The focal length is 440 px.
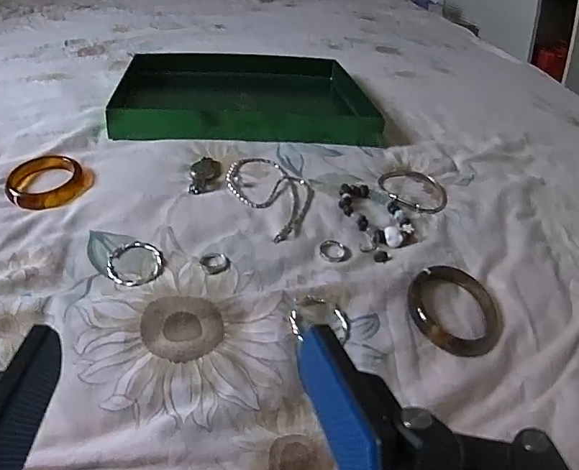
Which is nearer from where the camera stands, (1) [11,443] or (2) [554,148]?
(1) [11,443]

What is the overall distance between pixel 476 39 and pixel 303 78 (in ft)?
2.62

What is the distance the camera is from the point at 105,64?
2.066 ft

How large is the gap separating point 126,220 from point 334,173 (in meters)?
0.20

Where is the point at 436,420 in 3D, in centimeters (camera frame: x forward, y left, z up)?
(8.1, -3.2, -3.7)

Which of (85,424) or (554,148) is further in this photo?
(554,148)

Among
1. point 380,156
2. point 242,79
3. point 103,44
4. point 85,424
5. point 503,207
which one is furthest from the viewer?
point 103,44

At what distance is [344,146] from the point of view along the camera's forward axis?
47.3 cm

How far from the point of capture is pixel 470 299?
0.32 metres

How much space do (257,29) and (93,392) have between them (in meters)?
0.83

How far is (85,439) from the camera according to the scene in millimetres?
201

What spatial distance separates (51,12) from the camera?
103.8 centimetres

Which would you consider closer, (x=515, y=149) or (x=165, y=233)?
(x=165, y=233)

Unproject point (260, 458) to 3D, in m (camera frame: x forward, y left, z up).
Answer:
(0.209, 0.010, -0.116)

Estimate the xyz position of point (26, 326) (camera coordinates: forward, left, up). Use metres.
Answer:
(0.244, 0.166, -0.062)

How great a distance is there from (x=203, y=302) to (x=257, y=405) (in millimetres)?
81

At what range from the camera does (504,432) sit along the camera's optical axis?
0.779 feet

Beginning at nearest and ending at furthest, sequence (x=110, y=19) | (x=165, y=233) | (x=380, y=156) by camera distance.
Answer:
(x=165, y=233)
(x=380, y=156)
(x=110, y=19)

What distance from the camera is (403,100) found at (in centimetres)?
60.0

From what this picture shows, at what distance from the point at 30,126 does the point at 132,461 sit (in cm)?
41.3

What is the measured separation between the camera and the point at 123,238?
0.32 m

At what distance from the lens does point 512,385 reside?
0.27 meters

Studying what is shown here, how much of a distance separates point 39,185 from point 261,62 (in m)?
0.38
